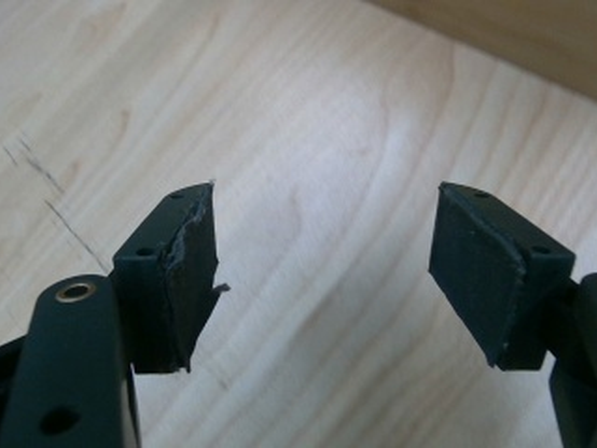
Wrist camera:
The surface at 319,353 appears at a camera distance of 12.7 cm.
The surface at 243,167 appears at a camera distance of 16.0 cm.
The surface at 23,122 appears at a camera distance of 20.5 cm.
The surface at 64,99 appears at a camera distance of 20.3 cm.
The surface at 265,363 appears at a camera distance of 13.1 cm.
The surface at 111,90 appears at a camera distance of 19.6 cm.
